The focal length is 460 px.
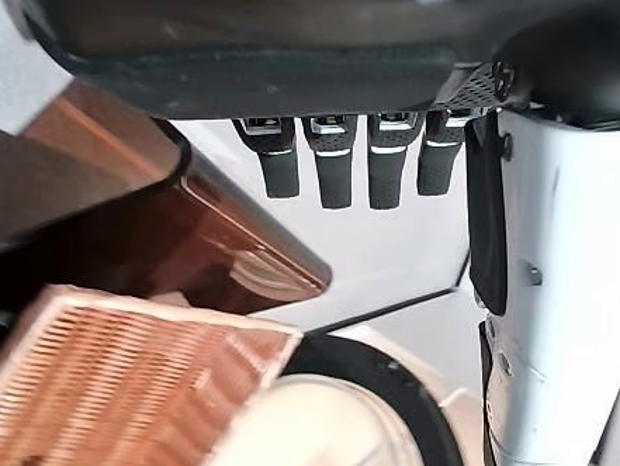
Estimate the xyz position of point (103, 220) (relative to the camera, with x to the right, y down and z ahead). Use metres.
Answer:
(-0.152, -0.009, 0.357)

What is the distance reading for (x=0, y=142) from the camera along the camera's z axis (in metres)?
0.500

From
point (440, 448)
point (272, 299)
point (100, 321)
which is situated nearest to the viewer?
point (100, 321)

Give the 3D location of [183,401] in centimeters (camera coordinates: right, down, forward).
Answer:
(-11.9, 16.3, 45.0)

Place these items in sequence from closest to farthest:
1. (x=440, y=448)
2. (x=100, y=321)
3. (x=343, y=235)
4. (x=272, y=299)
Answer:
(x=100, y=321) → (x=440, y=448) → (x=272, y=299) → (x=343, y=235)

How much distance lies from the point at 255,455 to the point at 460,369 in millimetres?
609

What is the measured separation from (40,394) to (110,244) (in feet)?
0.398

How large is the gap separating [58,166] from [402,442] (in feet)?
1.615

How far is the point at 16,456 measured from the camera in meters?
0.358

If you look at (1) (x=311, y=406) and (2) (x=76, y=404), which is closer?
(2) (x=76, y=404)

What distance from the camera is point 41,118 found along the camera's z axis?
0.515m

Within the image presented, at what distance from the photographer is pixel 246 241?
16.56 inches

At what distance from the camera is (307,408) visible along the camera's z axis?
1.728 feet

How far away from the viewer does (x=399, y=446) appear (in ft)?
1.592

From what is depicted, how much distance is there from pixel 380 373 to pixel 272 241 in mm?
242

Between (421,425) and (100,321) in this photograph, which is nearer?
(100,321)

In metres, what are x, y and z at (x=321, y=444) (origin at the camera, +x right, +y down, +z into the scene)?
(0.015, 0.238, 0.509)

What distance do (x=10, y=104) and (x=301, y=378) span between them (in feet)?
1.382

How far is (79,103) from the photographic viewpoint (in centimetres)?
53.1

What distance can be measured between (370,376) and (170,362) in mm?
246

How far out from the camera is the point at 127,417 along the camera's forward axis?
415mm

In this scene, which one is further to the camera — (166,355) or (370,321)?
(370,321)

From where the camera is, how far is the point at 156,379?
1.361 ft
